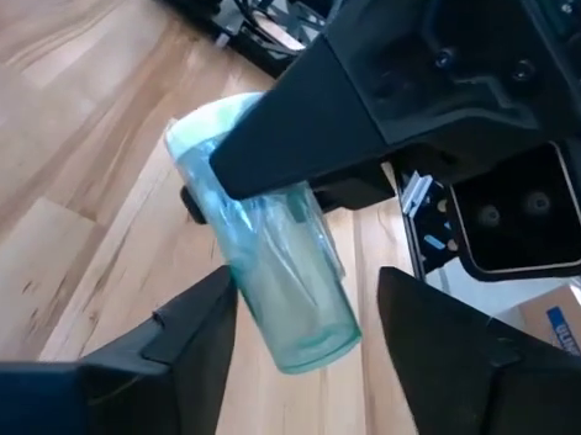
Input: How long is a straight line from the fingertips to the light blue bottle at column 269, row 226? Don't use digits.
Output: Two centimetres
